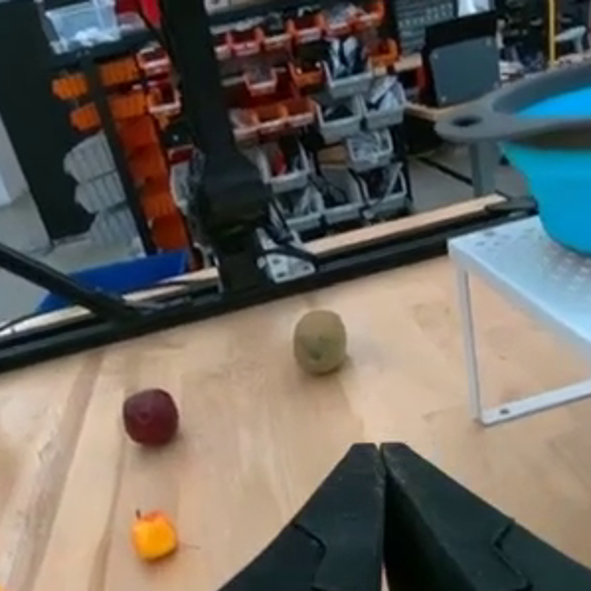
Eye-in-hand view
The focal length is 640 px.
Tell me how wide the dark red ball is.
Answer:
It's about 4.4 centimeters across.
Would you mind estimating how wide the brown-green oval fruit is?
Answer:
About 4.7 centimeters, judging by the image.
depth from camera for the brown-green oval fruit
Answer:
55.7 centimeters.
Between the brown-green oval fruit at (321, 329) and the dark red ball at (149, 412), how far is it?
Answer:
About 16.2 centimeters, straight-line.
